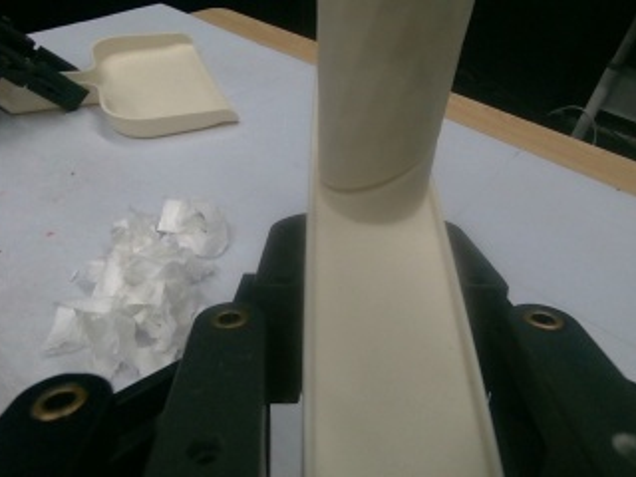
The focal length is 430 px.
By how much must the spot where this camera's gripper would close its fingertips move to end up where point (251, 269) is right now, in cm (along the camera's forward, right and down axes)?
(14.0, -5.0, 1.1)

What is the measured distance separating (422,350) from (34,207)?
294 mm

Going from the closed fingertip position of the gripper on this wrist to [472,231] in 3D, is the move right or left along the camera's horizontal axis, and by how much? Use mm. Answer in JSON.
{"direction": "right", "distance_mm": 92}

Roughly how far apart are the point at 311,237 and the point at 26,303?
20.9 cm

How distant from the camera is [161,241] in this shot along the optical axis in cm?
26.5

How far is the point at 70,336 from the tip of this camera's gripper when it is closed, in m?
0.174

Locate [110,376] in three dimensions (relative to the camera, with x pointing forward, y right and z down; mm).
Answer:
(201, -96, 64)

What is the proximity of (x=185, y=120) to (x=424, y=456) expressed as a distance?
13.38 inches

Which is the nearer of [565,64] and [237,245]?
[237,245]

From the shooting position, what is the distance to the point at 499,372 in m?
0.071

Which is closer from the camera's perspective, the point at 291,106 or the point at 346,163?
the point at 346,163

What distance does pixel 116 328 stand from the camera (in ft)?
0.720

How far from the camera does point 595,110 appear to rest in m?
1.388

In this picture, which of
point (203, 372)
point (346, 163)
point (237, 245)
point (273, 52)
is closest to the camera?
point (203, 372)

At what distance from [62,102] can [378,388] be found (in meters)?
0.391

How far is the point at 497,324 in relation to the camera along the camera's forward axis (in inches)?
2.90

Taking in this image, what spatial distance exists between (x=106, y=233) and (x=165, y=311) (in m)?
0.077

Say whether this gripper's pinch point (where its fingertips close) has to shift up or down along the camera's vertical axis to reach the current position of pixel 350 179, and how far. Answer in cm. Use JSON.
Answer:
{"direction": "up", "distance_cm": 1.9}

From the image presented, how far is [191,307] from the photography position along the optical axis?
0.231 m

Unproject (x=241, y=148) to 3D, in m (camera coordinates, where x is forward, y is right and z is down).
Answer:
(0.344, -0.060, -0.072)

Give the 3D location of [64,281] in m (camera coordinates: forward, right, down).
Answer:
(0.240, -0.140, 0.024)

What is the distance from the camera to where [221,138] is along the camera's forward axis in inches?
13.95

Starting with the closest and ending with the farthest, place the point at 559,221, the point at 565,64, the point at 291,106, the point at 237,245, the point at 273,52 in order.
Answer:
the point at 237,245, the point at 559,221, the point at 291,106, the point at 273,52, the point at 565,64

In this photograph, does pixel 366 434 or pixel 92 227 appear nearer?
pixel 366 434

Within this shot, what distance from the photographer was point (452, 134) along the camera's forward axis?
1.234ft

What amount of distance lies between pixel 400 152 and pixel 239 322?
1.76 inches

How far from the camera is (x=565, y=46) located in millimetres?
1424
